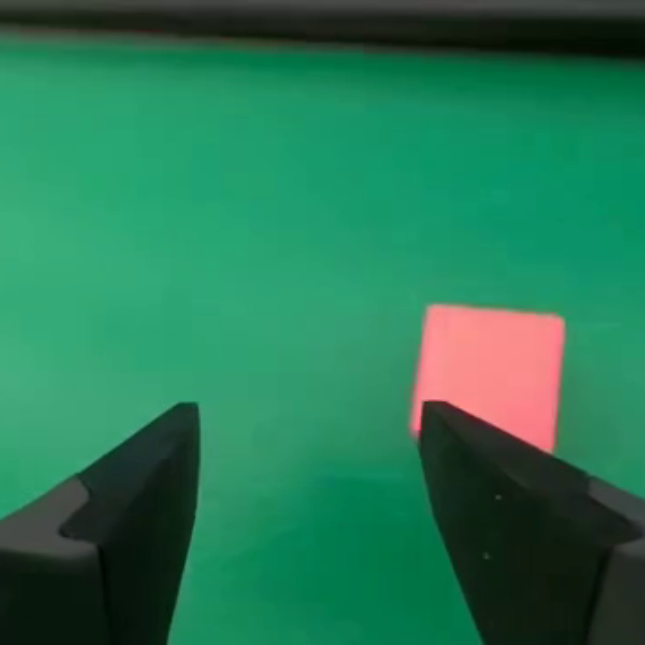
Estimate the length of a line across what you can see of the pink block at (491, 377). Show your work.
Actual size ≈ 3.0 cm
Opposite edges: (419, 370), (559, 384)
Size in the image = √((559 - 419)² + (384 - 370)²) = 141 px
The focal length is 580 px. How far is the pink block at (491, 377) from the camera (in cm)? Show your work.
Depth = focal length × actual size / size in the image = 580 × 3.0 / 141 = 12.3 cm
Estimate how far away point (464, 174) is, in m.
0.17
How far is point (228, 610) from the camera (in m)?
0.17
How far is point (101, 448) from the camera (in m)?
0.19
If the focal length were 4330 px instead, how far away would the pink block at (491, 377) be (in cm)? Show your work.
Depth = focal length × actual size / size in the image = 4330 × 3.0 / 141 = 92.1 cm
